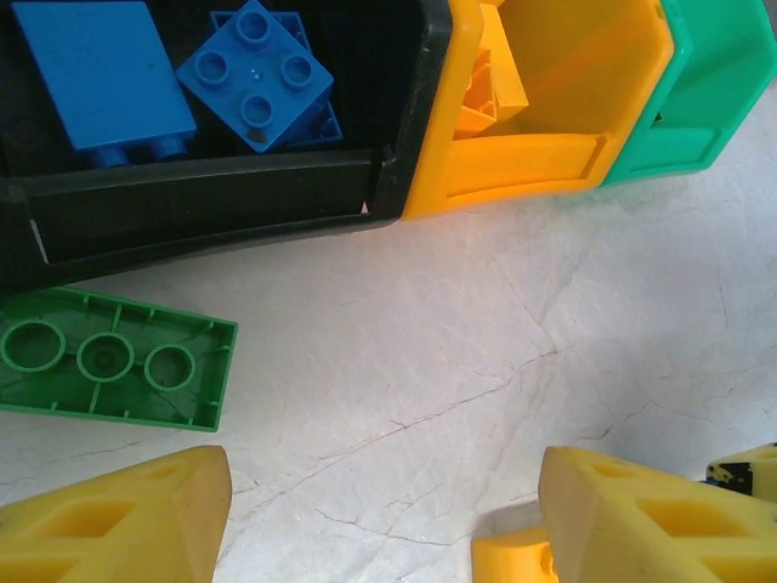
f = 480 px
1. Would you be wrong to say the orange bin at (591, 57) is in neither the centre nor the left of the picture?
no
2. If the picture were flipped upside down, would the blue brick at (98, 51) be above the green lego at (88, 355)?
no
